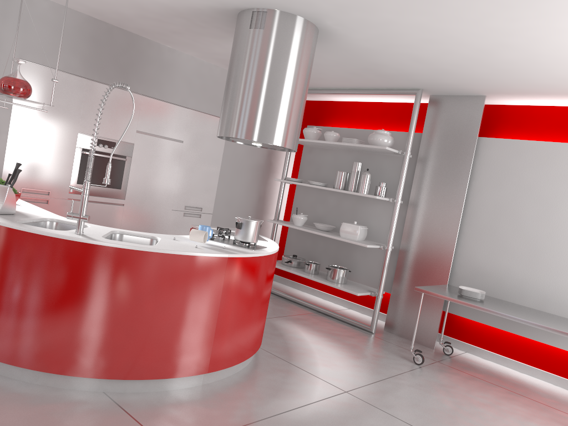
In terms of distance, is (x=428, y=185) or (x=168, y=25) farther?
(x=428, y=185)

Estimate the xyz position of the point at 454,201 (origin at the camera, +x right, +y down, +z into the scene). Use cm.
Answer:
(173, -12, 499)

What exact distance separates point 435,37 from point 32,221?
2.99 meters

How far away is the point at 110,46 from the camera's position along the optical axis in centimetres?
478

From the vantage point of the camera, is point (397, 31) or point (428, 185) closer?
point (397, 31)

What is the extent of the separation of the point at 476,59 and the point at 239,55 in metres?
1.83

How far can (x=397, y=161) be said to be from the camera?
5.53 m

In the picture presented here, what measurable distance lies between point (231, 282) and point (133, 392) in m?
0.87

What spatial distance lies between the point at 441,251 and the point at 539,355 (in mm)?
1320

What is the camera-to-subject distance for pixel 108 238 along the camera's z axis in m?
3.10

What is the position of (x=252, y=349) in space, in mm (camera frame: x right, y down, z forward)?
(-229, 996, 3600)

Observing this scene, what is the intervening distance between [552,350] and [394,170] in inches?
93.6

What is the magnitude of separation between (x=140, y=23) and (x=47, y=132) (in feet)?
4.32

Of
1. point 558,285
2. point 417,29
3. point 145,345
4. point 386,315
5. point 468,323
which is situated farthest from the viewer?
point 386,315

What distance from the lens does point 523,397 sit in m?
4.07

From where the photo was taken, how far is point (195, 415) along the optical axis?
2.79 metres

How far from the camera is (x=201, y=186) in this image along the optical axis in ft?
19.3

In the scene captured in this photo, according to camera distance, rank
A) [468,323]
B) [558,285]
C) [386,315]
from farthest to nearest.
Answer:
1. [386,315]
2. [468,323]
3. [558,285]

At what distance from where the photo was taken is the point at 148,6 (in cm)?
399

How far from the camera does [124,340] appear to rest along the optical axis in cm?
283

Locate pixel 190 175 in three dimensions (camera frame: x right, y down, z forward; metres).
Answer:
(-1.09, -0.44, 5.73)

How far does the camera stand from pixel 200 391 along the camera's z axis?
10.2 ft

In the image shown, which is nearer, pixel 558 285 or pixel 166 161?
pixel 558 285
